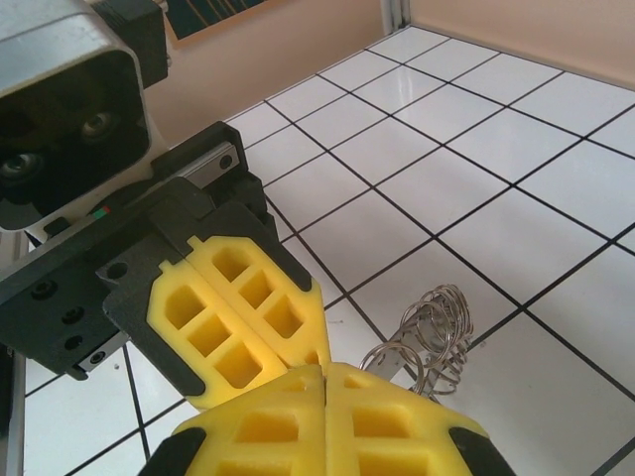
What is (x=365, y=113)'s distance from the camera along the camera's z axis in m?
0.538

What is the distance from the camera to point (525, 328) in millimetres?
290

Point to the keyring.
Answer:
(426, 337)

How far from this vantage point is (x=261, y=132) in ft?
1.880

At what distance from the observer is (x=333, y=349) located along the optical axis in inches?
12.55

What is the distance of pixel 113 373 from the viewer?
355 millimetres

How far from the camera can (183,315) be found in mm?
117

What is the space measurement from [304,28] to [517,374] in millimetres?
644

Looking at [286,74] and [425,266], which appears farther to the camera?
[286,74]

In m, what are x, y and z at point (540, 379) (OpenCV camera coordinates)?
(0.152, 0.094, 0.266)

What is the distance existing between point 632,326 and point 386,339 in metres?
0.172

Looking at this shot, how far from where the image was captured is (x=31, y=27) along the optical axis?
74 millimetres

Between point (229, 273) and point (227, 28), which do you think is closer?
point (229, 273)

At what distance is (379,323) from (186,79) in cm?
52.9

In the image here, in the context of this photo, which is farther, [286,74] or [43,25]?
[286,74]

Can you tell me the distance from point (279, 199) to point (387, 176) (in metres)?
0.127

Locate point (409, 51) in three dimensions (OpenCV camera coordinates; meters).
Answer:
(0.149, -0.308, 0.629)

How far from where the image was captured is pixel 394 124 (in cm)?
50.4
